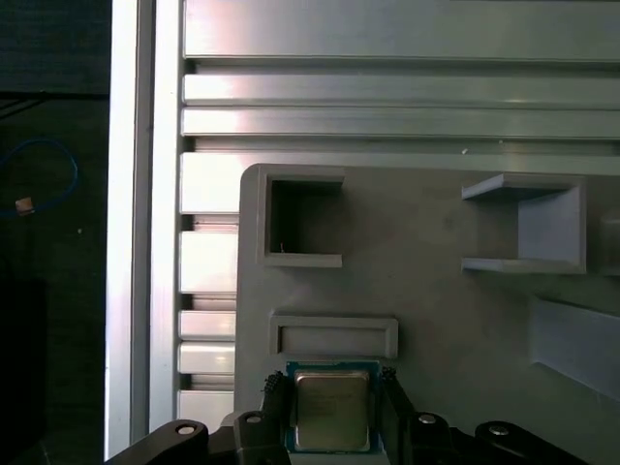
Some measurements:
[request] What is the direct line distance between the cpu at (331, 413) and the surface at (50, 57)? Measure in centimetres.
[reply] 133.2 cm
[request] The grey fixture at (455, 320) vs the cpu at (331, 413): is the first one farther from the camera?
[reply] yes
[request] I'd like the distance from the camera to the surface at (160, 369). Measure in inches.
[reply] 7.6 in
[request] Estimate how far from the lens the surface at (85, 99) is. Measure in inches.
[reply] 41.2 in
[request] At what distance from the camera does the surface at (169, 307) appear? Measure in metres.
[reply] 0.193 m
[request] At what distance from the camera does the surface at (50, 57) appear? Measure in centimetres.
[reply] 108.2 cm
